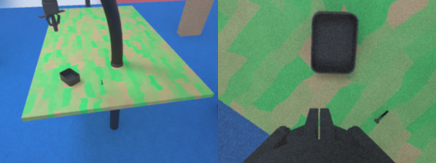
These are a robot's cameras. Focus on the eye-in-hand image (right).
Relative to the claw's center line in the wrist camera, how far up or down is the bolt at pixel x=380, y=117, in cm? 15.3 cm down.
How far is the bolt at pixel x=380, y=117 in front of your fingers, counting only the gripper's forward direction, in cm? 32.1 cm.
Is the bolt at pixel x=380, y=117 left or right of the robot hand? Right.
